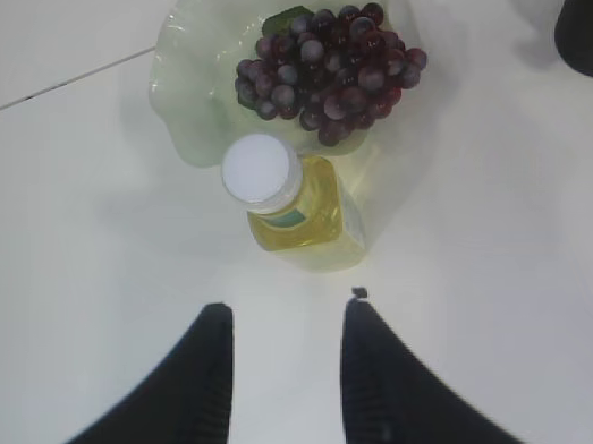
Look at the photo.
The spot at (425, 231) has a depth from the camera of 45.8 centimetres.
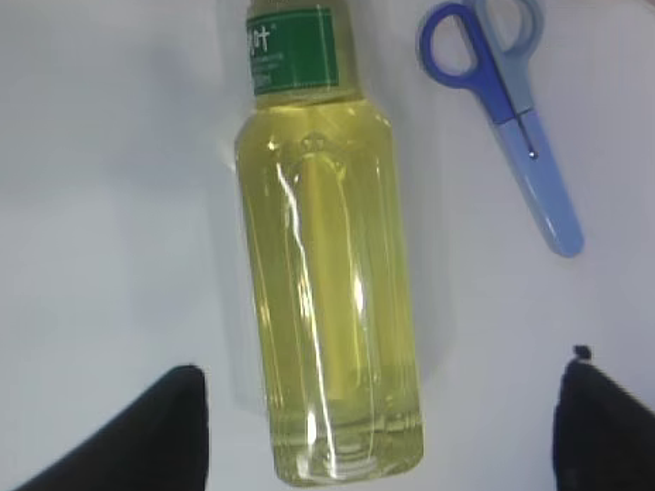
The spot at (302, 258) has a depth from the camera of 24.9 centimetres.
